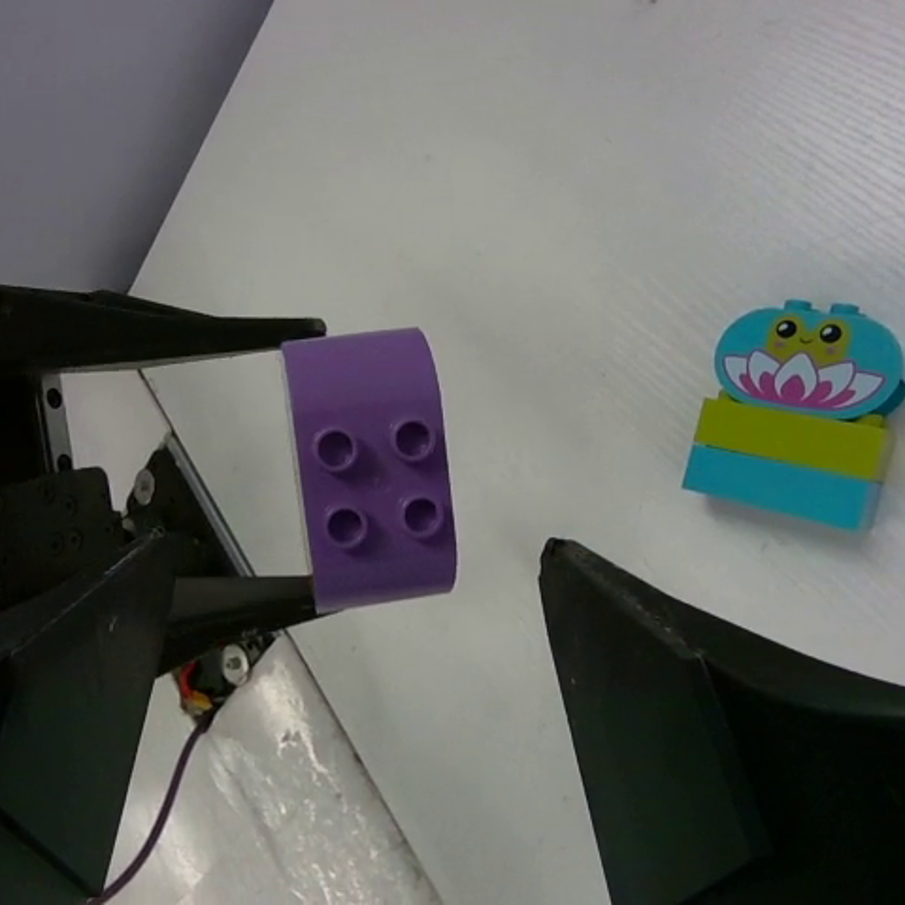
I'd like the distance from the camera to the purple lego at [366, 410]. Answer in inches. approximately 6.2 inches
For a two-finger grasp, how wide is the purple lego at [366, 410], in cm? approximately 3.0 centimetres
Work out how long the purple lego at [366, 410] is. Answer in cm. approximately 5.8 centimetres
